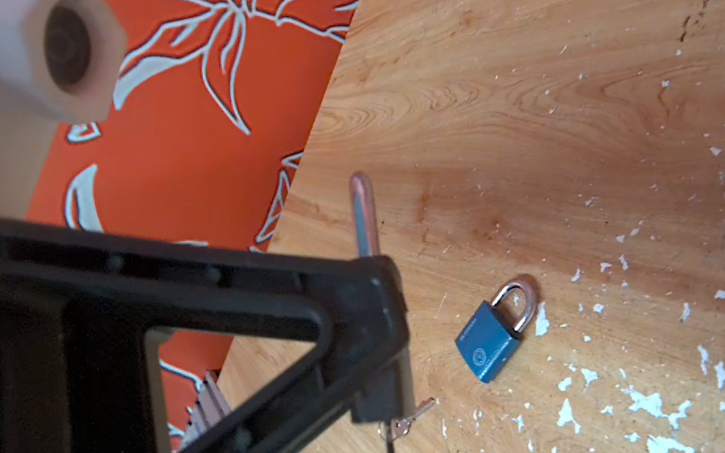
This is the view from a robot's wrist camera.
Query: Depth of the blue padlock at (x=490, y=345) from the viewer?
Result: 0.305 metres
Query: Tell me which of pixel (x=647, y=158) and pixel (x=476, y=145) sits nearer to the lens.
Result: pixel (x=647, y=158)
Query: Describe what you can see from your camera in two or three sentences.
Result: A blue padlock with a shiny shackle lies on a worn, wood-patterned surface with many pale chipped patches. A bright orange-red area with white, outlined leaf-like designs is at the upper left. A black gripper part reaches in from the left, with a small metal key partly visible near its tip.
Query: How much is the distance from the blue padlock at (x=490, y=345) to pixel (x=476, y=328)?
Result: 0.016 metres
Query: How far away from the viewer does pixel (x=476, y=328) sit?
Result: 0.317 metres
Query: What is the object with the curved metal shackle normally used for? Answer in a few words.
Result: Locking things securely
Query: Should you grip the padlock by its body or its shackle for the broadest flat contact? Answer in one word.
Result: Body
